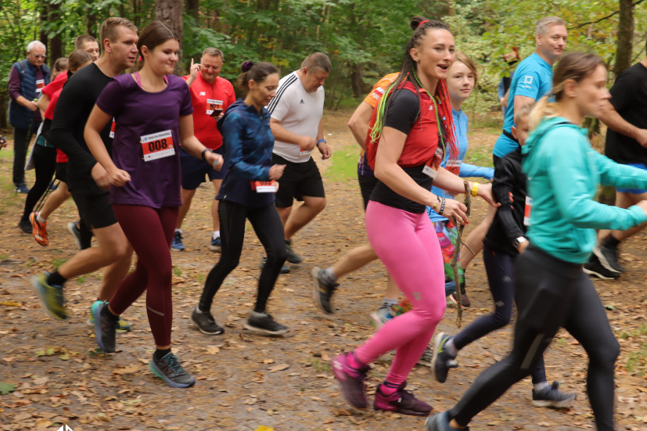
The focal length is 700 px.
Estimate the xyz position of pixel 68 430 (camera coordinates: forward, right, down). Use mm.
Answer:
(4241, -1539, 1299)

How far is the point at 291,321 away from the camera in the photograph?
6338 mm

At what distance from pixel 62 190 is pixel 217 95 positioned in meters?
2.26

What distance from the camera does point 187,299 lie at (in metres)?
6.89

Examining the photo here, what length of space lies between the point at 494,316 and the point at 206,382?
2104 mm

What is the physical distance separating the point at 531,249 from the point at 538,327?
391 mm

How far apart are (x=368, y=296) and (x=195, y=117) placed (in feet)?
10.9

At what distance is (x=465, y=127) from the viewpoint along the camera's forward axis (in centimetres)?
625

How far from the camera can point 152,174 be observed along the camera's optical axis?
15.3 ft

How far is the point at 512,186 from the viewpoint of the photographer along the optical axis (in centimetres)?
476

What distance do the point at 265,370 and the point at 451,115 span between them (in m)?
2.38

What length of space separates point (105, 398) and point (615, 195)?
7.52 meters

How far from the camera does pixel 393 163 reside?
3.99 m

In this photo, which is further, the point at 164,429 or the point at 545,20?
the point at 545,20

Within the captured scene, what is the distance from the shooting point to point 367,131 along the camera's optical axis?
216 inches

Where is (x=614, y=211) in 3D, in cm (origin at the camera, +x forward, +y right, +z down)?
(316, 133, -2)

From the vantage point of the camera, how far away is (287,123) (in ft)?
24.0

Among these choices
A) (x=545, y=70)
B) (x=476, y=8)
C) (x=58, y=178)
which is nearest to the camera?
(x=545, y=70)

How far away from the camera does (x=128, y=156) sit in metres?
4.62

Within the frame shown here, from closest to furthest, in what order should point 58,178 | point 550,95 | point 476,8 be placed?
point 550,95 < point 58,178 < point 476,8

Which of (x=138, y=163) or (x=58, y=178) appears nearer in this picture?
(x=138, y=163)

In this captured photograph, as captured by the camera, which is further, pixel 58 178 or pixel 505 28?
pixel 505 28

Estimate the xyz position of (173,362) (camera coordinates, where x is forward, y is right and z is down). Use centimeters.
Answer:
(495, -106, 104)
